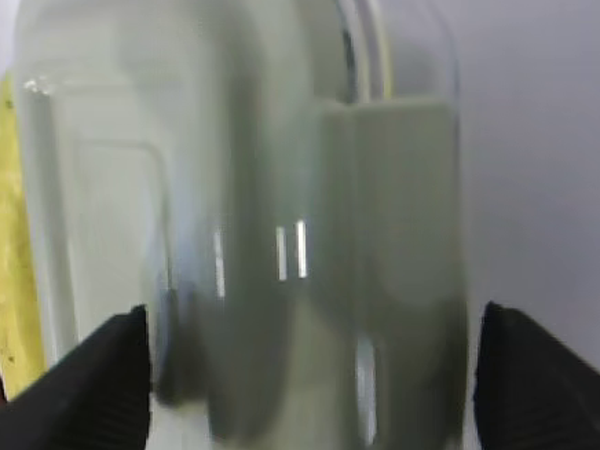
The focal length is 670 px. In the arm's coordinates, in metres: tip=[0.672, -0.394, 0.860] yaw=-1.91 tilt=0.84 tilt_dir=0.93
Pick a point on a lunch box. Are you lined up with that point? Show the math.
Lunch box: pixel (247, 237)
Spot straight below the gripper: (310, 352)
Error right in the image ≈ 0.003 m
Error up in the image ≈ 0.025 m
Image right, in the arm's axes = (cos(yaw), sin(yaw)) = (cos(-1.91), sin(-1.91)) = (-0.333, -0.943)
Image up, in the arm's axes = (-sin(yaw), cos(yaw)) = (0.943, -0.333)
Move = error right * image right + error up * image up = 0.003 * (-0.333, -0.943) + 0.025 * (0.943, -0.333) = (0.023, -0.011) m
New position = tip + move = (0.672, -0.394) + (0.023, -0.011) = (0.695, -0.405) m
Length of the move = sqrt(0.023^2 + (-0.011)^2) = 0.025 m
Lined up (within 0.02 m)? 0.025 >= 0.02, so no
